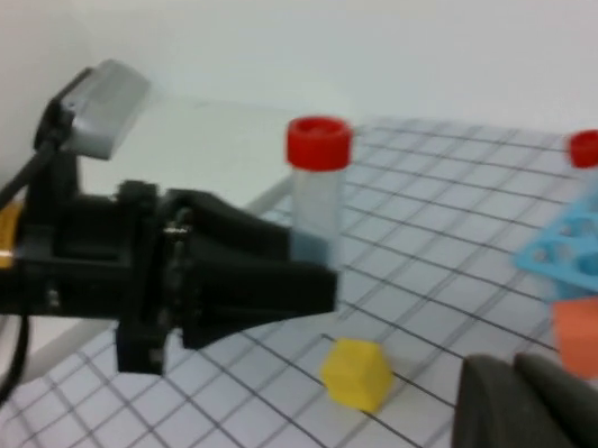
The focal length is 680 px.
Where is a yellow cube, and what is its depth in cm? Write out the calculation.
Location: (356, 373)
Edges: (325, 357), (390, 389)
Size in pixels = √((390 - 325)² + (389 - 357)²) = 72 px
True size ≈ 5.1 cm
Depth = focal length · true size / size in pixels = 680 · 5.1 / 72 = 48.2 cm
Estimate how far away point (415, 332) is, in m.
0.52
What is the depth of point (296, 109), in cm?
102.2
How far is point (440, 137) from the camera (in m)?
0.76
